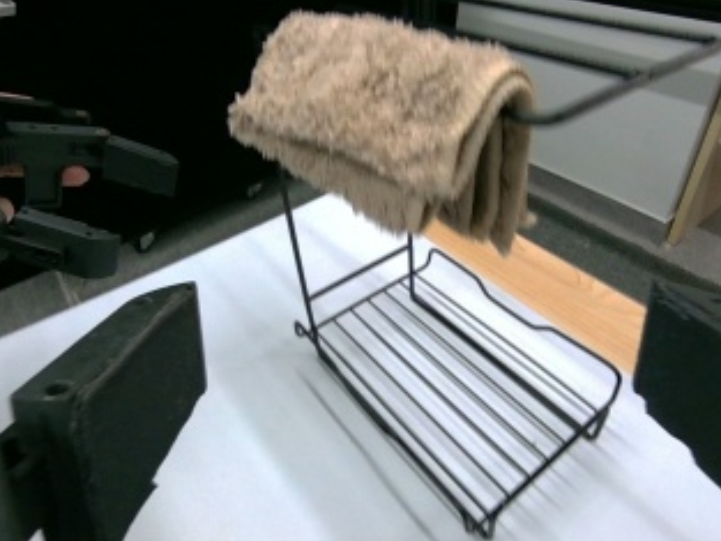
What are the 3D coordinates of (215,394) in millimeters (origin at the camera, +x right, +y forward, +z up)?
(-117, 410, -101)

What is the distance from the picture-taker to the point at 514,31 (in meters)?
1.477

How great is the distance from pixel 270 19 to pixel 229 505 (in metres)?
1.395

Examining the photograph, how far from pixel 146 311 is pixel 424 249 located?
0.459 m

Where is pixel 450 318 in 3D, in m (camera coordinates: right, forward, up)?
(0.081, 0.450, -0.044)

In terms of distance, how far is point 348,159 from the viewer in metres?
0.175

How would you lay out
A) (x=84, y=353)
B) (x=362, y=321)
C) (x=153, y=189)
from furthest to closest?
(x=362, y=321)
(x=153, y=189)
(x=84, y=353)

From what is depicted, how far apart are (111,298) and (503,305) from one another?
0.387 m

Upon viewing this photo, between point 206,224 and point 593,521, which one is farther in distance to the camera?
point 206,224

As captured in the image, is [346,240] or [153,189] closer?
[153,189]

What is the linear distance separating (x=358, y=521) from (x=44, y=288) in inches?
61.32

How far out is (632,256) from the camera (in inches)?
54.68

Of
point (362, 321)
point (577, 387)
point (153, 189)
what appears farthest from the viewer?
point (362, 321)

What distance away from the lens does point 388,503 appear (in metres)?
0.330

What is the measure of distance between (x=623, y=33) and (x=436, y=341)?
119.4cm

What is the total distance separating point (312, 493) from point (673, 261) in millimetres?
1371

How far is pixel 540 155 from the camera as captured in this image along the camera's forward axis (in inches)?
63.78

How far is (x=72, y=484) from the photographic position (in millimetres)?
62

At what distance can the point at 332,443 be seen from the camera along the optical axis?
0.367 m

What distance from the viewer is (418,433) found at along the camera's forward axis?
0.366 m

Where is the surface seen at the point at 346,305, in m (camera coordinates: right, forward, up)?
(-0.012, 0.476, -0.033)

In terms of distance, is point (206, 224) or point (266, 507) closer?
point (266, 507)

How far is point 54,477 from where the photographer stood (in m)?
0.062
